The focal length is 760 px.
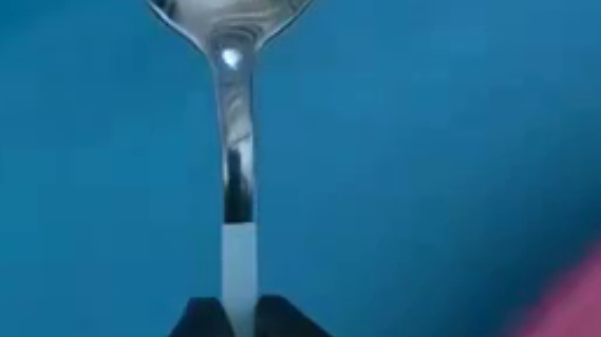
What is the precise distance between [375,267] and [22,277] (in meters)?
0.077

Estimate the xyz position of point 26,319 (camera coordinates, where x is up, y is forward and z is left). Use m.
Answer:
(-0.033, 0.155, 0.059)

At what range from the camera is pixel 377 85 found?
168mm

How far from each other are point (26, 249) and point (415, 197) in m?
0.085

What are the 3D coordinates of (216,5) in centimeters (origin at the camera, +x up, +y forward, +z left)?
(2.2, 10.4, 1.2)

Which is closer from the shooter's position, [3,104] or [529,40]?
[3,104]

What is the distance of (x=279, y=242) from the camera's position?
0.549ft

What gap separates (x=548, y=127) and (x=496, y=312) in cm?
4.3

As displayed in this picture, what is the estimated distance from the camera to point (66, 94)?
15.2 centimetres

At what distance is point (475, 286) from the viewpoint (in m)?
0.180

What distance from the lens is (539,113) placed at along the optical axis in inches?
7.01

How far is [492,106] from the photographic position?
0.175 meters

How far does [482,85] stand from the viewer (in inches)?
6.85

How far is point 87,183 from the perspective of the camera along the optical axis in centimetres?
15.5

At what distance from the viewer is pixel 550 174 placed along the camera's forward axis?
0.181 metres

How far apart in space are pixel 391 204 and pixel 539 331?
0.145 feet

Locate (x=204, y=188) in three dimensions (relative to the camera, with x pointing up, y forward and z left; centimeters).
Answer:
(-0.4, 16.2, 2.1)

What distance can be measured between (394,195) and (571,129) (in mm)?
42

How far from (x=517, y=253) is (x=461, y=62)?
45 millimetres
